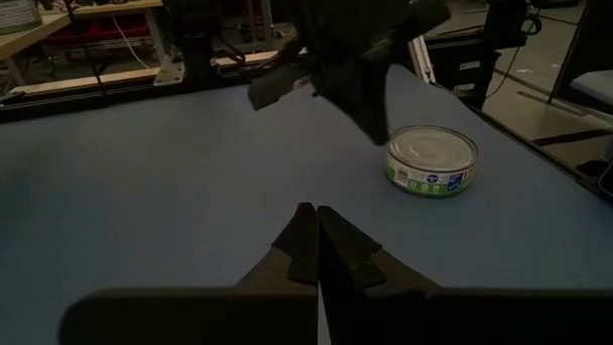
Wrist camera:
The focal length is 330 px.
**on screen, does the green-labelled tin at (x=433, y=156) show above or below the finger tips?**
Above

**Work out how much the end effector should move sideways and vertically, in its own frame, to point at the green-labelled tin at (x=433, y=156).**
Right by 12.1 cm, down by 4.0 cm

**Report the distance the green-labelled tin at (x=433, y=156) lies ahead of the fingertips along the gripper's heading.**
19.4 cm

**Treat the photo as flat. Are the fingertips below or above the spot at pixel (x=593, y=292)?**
Above

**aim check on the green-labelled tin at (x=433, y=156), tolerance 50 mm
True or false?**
False

